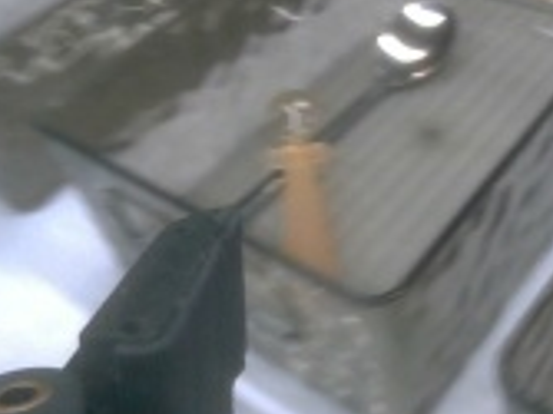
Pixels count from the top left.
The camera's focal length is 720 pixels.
The spoon at x=405, y=38 appears at a camera distance of 13 inches.
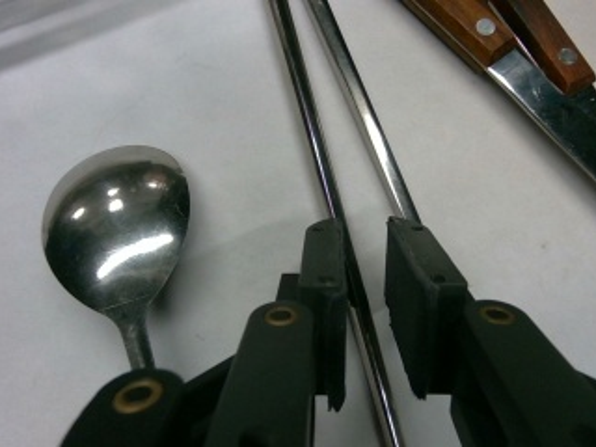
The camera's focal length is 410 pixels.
The metal spoon at x=118, y=228 appears at a camera distance of 4 inches.
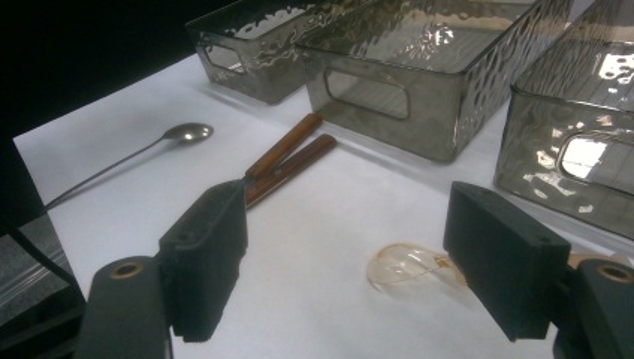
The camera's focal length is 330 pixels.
The surface at x=310, y=111 appears at a camera distance of 14 inches.
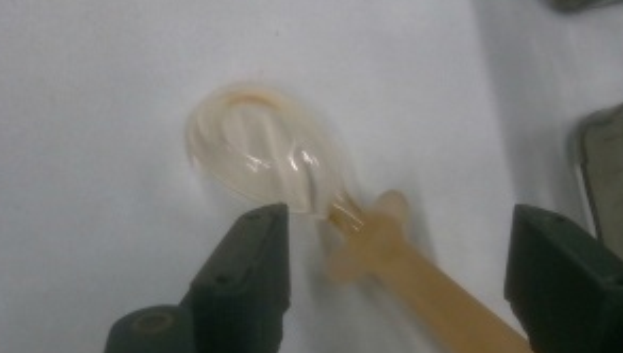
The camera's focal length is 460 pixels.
The translucent amber plastic spoon at x=262, y=147 appears at a camera distance of 5 inches.
